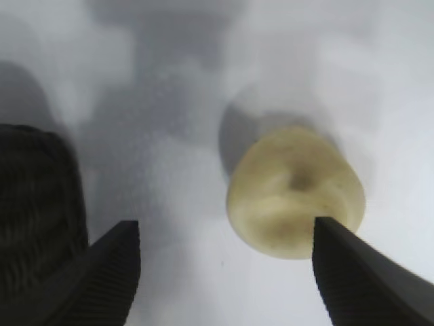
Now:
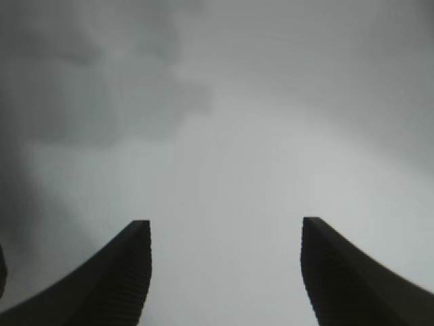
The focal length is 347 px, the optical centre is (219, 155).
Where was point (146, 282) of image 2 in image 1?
on the gripper
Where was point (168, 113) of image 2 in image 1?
[200, 108]
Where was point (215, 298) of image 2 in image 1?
out of view
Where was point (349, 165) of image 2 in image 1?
out of view
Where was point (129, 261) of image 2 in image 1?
on the gripper
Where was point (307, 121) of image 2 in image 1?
[414, 117]
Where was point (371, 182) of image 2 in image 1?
out of view
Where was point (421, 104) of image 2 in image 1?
out of view
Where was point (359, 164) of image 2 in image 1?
out of view
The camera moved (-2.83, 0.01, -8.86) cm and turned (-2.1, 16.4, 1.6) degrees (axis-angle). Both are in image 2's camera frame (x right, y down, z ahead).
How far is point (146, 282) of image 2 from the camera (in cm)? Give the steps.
In image 1: it moves with the camera, so can't triangulate
Depth ≈ 11.5 cm
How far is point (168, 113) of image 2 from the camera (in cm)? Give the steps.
In image 1: (200, 108)
Lens distortion: small
Corrected for the turn = (200, 108) rotated by (2.1, -16.4, -1.6) degrees = (94, 94)
Shift in x = 94 - 168 = -74 px
Pixels from centre = 94 - 219 = -125 px
Depth = (focal length * move right - pixels from centre * move ahead) / shift = (347 * (-2.83) - (-125) * (-8.86)) / (-74) = (-982.01 - 1107.5) / (-74) = -2089.51 / (-74) = 28.2 cm
